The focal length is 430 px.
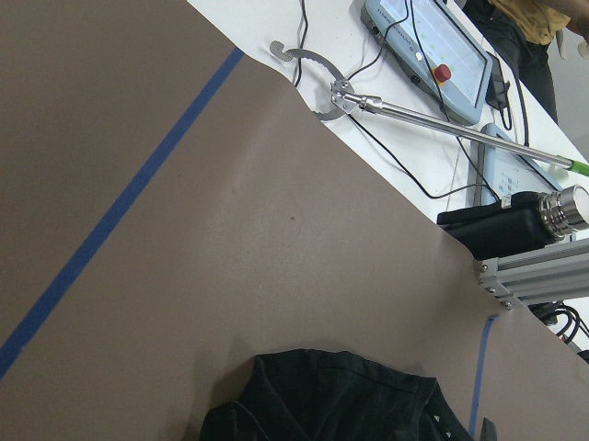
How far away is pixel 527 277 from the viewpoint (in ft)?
1.534

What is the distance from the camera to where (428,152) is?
719 millimetres

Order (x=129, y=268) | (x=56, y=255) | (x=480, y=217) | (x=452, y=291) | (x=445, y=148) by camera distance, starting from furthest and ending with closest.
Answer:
(x=445, y=148) → (x=480, y=217) → (x=452, y=291) → (x=129, y=268) → (x=56, y=255)

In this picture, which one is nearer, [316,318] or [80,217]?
[80,217]

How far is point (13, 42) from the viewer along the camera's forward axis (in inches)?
11.18

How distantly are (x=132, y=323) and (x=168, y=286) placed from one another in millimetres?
34

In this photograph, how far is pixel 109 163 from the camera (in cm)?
29.9

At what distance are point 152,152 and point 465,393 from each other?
0.386m

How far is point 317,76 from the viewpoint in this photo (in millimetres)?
611

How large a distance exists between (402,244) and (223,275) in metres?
0.212

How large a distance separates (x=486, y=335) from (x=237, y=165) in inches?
13.68

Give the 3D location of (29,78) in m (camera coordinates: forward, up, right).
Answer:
(0.284, 0.096, -0.176)

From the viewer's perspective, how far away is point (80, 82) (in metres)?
0.303

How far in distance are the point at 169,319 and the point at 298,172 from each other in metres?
0.178

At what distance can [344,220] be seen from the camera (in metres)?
0.414

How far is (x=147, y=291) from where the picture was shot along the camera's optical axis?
0.289 m

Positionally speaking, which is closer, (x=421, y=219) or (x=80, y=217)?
(x=80, y=217)

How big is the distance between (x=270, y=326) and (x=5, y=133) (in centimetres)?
22.3

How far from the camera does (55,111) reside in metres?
0.287

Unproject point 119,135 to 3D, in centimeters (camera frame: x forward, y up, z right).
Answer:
(30.8, 6.3, -12.7)

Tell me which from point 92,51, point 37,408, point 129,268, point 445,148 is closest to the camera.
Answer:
point 37,408

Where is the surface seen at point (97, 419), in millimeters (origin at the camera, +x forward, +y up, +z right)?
(252, -116, -117)

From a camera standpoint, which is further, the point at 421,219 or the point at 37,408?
the point at 421,219
